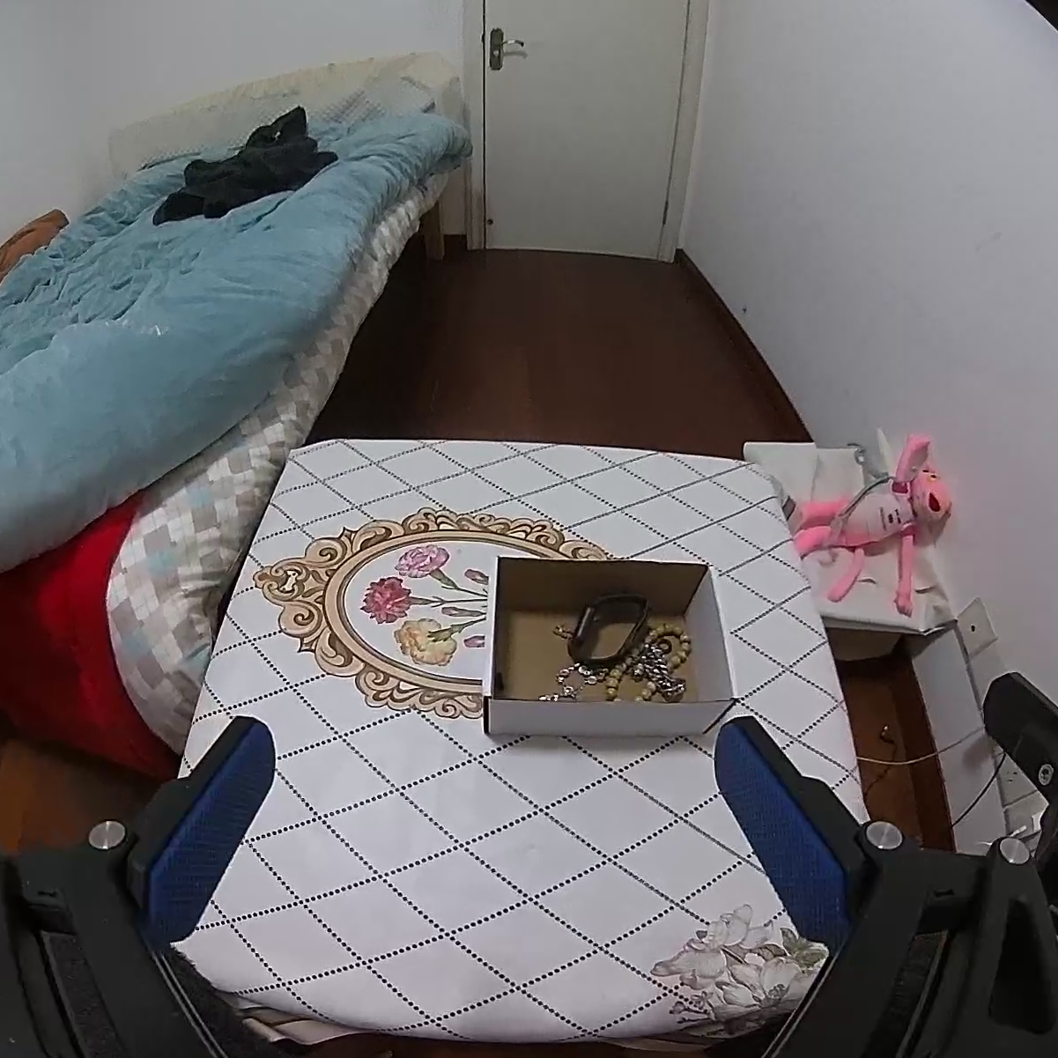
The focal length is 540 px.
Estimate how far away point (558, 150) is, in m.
1.718
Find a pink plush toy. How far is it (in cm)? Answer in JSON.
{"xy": [895, 507], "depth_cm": 76.5}
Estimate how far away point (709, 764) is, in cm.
38.3
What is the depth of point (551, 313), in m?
1.713
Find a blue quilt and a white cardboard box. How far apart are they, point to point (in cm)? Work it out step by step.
Blue quilt: at (127, 344), depth ≈ 46.0 cm
White cardboard box: at (533, 595), depth ≈ 45.1 cm
Difference across the image ≈ 50.8 cm
Depth difference = 46.0 - 45.1 = 0.9 cm
Distance = √(difference across the image² + depth difference²) = √(50.8² + 0.9²) = 50.8 cm
